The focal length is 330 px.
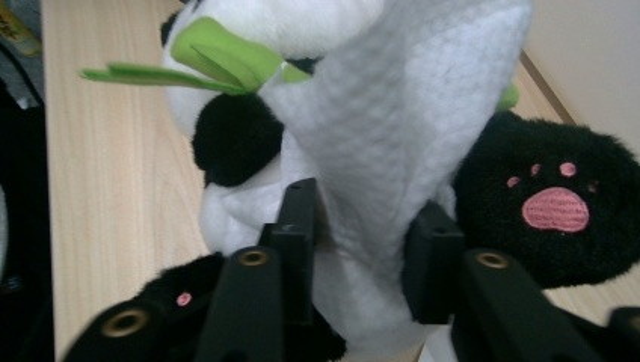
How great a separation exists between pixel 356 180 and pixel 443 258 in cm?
2.9

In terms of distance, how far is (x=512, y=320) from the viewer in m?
0.050

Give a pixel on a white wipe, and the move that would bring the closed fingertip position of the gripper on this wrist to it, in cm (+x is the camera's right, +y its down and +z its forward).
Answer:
(393, 136), offset (0.9, -1.7, -3.2)

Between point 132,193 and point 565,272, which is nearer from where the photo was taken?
point 565,272

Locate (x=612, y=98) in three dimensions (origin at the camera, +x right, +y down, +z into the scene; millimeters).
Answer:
(186, -52, 207)

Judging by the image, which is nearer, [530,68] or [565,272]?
[565,272]

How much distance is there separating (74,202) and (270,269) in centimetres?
19.3

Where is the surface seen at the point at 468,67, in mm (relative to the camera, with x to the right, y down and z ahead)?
(37, -28, 81)

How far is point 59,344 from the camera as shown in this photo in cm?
17.1

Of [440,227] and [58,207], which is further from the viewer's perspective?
[58,207]

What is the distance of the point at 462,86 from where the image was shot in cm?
8.2

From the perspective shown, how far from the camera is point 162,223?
7.77 inches

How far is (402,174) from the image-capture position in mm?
84

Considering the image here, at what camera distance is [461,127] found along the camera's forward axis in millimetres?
83

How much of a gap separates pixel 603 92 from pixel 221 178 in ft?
0.805

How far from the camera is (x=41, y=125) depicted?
0.328m

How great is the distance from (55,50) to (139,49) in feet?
0.191

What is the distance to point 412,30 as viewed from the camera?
0.079 meters
